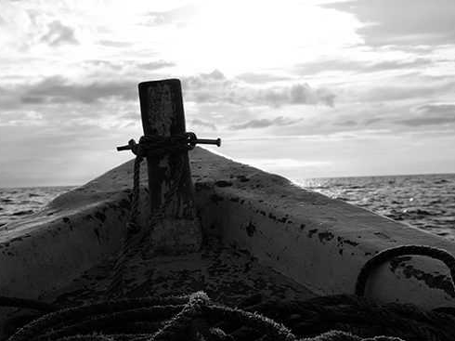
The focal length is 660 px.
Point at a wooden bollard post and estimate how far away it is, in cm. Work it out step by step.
Pixel: (164, 166)
Opposite edges: (159, 81), (179, 252)
Apparent size = √((179 - 159)² + (252 - 81)²) = 172 px
Actual size ≈ 44.0 cm
Distance = focal length × actual size / apparent size = 660 × 44.0 / 172 = 168.8 cm
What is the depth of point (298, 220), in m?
1.55
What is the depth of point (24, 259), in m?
1.52
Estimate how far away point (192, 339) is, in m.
0.99
